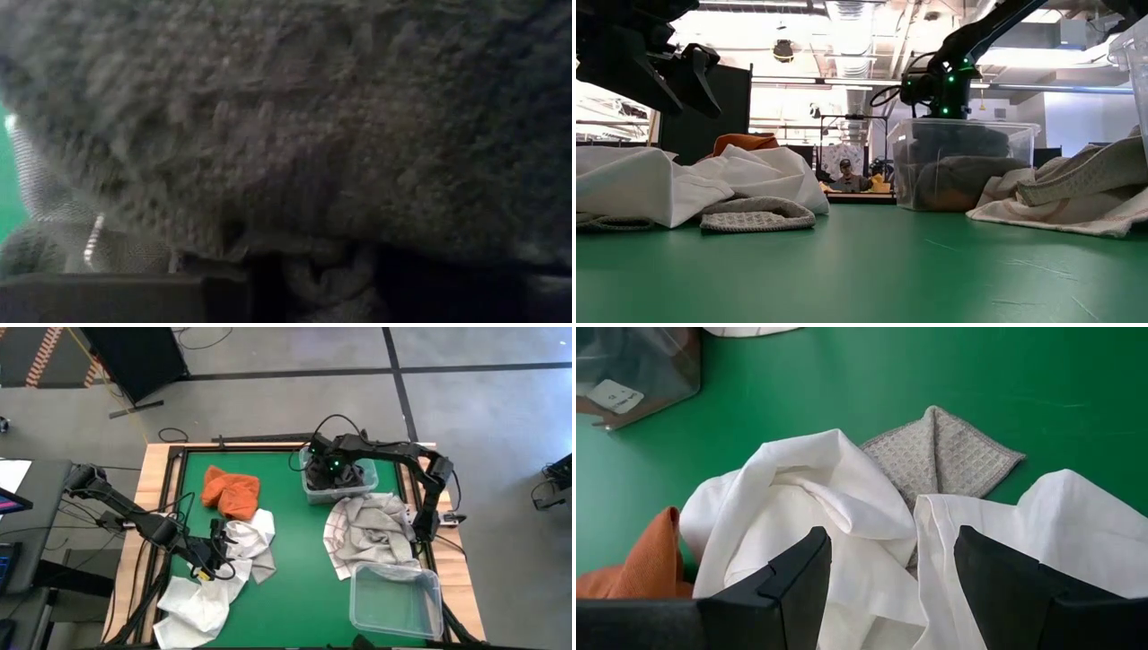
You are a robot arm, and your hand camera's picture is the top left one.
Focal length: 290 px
Q1. How far off is the surface at (132, 286) from whoever took this picture?
A. 0.035m
B. 0.017m
A1. A

Q2. What's the camera's distance to the surface at (73, 279)?
A. 0.017m
B. 0.025m
C. 0.036m
A2. C

Q3. So how far away from us is the surface at (13, 221) in this picture?
A. 0.153m
B. 0.081m
C. 0.287m
A3. A

Q4. Please determine how far apart the surface at (13, 221) and the surface at (427, 302) are.
A. 0.198m
B. 0.283m
C. 0.404m
A4. A

Q5. Camera-to-surface at (184, 258) range?
A. 0.021m
B. 0.111m
C. 0.037m
D. 0.064m
A5. D

Q6. Along the viewing direction, how far away is the surface at (218, 248)?
A. 0.043m
B. 0.101m
C. 0.066m
A6. C

Q7. Relative to the camera, is the surface at (427, 302) farther off than the surface at (8, 200)?
A. No
B. Yes
A7. A

